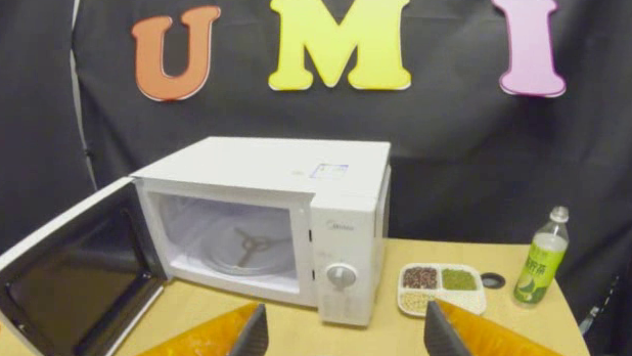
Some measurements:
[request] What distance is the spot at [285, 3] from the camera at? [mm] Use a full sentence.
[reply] The camera sees the spot at [285, 3] at a depth of 756 mm.
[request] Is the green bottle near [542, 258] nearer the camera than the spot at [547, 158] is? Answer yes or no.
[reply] yes
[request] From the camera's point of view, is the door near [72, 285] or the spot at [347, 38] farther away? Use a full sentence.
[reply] Comparing how far the spot at [347, 38] and the door near [72, 285] are from the camera, the farther is the spot at [347, 38].
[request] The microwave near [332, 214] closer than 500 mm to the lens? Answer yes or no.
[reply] yes
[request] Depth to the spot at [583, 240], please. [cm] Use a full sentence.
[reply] In camera coordinates, the spot at [583, 240] has a depth of 70.3 cm.
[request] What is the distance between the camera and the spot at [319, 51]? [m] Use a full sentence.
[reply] The camera is separated from the spot at [319, 51] by 0.795 m.
